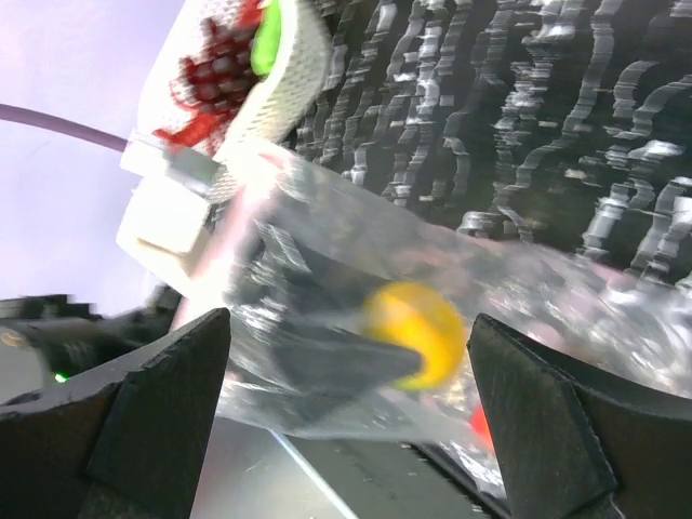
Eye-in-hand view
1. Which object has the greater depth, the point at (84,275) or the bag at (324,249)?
point at (84,275)
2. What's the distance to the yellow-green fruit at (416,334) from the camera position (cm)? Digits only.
25.3
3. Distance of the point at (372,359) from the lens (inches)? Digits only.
9.5
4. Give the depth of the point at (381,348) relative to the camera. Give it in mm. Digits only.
240
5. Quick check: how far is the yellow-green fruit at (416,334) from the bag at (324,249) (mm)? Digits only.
89
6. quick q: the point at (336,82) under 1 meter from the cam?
yes
